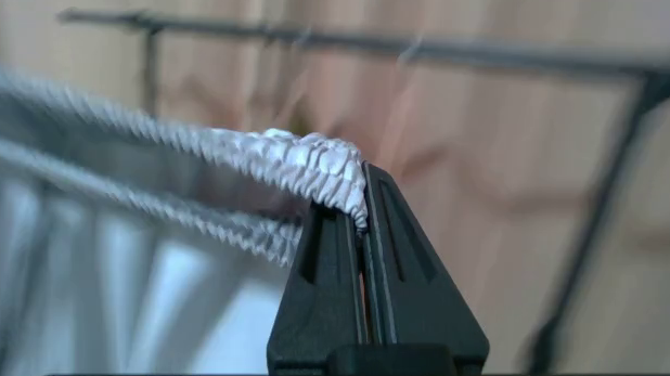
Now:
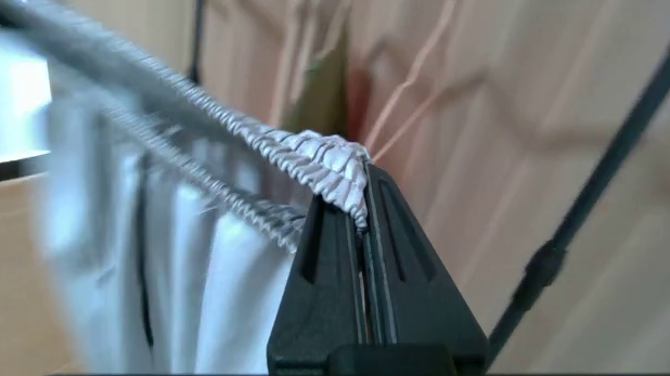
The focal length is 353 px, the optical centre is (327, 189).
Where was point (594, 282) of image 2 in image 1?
[588, 343]
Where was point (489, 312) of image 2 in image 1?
out of view
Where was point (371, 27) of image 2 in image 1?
[325, 112]
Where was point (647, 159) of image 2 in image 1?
[611, 216]
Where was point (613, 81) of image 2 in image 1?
[564, 147]
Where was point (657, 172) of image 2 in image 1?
[623, 228]
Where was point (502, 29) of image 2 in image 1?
[452, 106]
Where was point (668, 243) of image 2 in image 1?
[649, 296]
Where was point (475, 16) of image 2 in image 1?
[424, 96]
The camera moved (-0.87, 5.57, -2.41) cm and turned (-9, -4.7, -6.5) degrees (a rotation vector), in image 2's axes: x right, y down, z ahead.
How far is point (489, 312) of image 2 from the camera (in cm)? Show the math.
In image 1: out of view, so can't triangulate
Depth ≈ 71.7 cm
